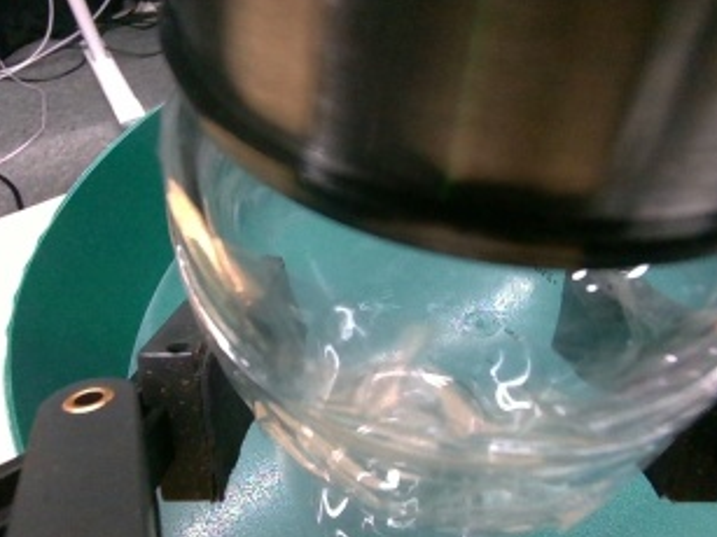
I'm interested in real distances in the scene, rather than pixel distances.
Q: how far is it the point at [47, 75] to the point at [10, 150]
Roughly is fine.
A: Around 0.34 m.
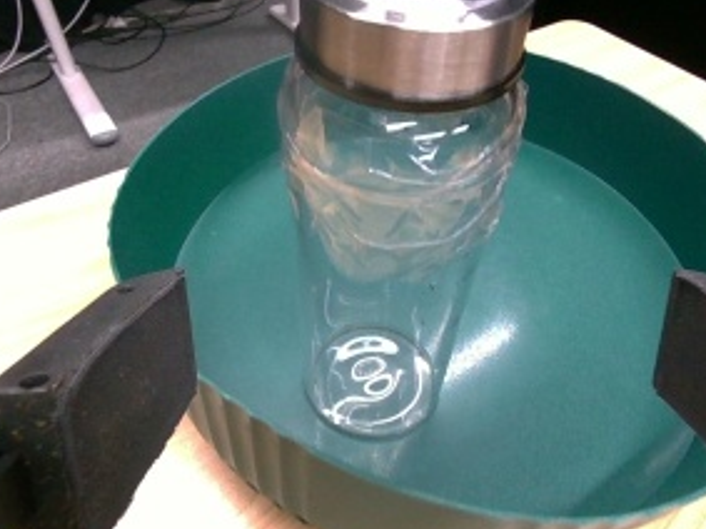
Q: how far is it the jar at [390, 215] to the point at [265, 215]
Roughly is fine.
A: Around 0.20 m.
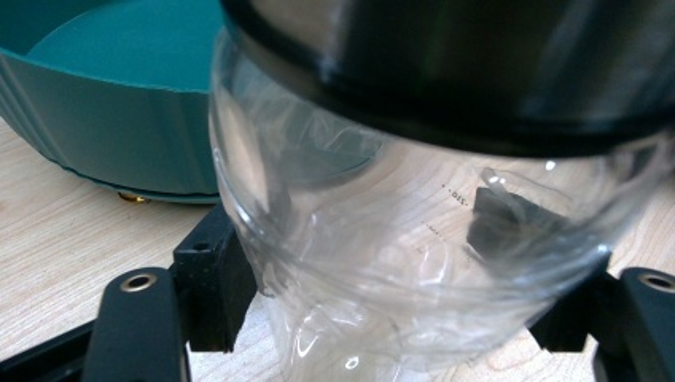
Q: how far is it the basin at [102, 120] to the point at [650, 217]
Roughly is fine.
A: Around 0.31 m.
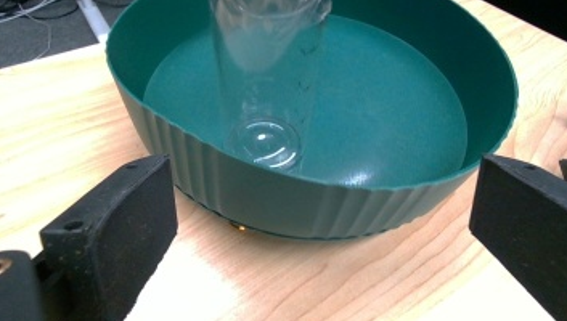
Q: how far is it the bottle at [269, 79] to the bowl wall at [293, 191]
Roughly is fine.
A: Around 0.06 m.
